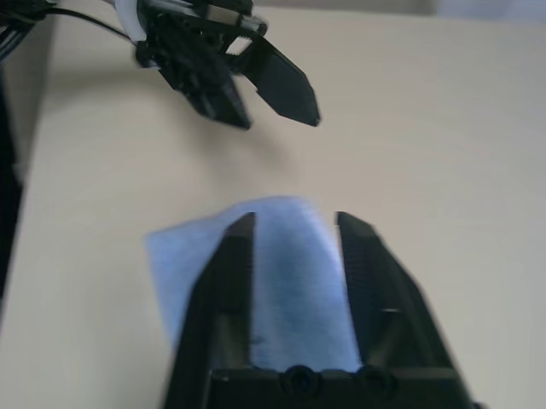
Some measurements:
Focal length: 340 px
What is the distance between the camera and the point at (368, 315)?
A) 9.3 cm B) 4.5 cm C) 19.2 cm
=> A
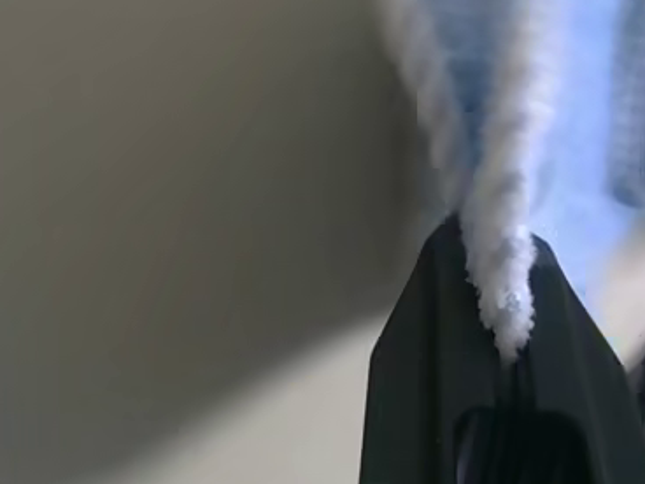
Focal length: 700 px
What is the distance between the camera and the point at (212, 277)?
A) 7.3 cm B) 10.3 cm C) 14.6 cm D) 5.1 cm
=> C
